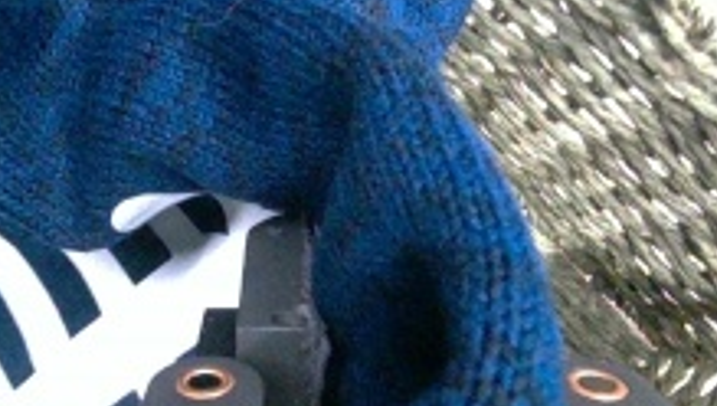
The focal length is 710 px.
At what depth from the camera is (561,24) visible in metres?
0.155

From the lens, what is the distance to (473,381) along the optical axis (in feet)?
0.217

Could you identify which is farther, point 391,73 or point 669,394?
point 669,394

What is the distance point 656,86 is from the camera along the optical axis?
14.8 cm

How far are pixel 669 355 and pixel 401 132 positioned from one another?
0.589ft

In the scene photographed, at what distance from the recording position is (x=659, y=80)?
0.475ft

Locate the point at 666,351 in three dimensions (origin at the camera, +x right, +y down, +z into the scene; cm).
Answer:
(9.4, 4.6, 22.6)

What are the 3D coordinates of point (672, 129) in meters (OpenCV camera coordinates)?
(0.065, -0.015, 0.155)

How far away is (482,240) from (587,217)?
0.146m

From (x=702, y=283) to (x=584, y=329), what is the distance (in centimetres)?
4.9

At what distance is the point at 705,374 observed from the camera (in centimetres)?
20.9

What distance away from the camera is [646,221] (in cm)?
18.9

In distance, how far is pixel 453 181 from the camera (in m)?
0.076

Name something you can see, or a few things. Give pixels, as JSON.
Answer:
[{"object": "white tag", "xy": [106, 358]}, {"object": "blue knit garment", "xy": [93, 44]}]

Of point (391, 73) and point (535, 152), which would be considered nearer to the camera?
point (391, 73)

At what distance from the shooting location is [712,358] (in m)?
0.209

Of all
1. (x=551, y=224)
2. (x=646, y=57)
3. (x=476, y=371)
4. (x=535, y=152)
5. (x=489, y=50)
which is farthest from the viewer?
(x=551, y=224)

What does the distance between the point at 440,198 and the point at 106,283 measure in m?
0.062
